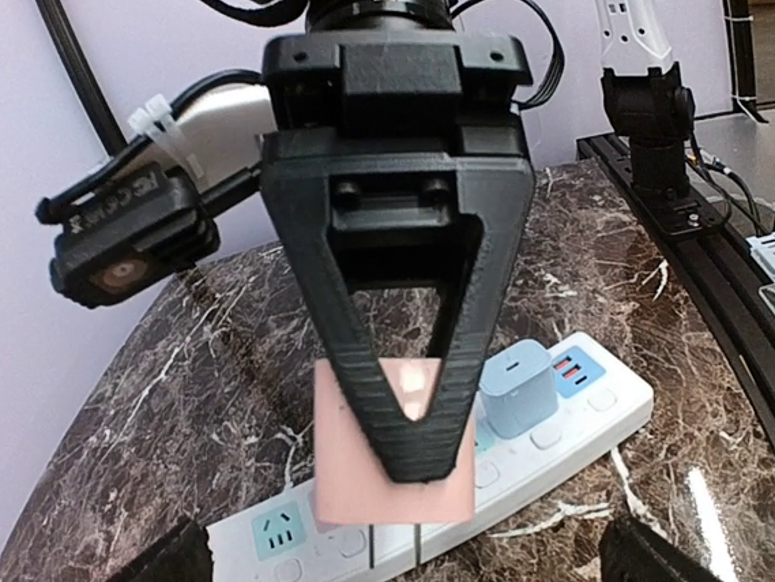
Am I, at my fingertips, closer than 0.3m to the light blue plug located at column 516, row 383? Yes.
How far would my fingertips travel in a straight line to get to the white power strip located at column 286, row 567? 18.5cm.
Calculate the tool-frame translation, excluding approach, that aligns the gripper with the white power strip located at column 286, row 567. 6.9cm left, then 14.6cm down.
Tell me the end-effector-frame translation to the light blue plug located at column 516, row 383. 5.8cm right, then 4.9cm down, then 14.0cm forward.
